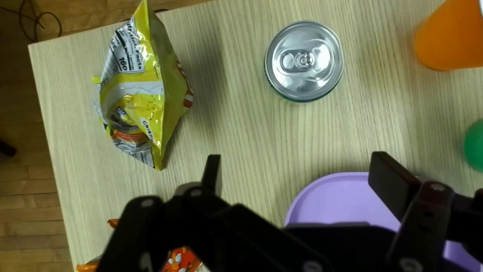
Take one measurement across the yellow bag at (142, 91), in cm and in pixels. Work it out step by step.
True span ≈ 11.9 cm
Opposite edges: (117, 147), (168, 35)
Span in pixels = √((168 − 117)² + (147 − 35)²) = 123 px
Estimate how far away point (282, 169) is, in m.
0.30
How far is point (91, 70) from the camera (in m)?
0.33
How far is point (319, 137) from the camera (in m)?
0.30
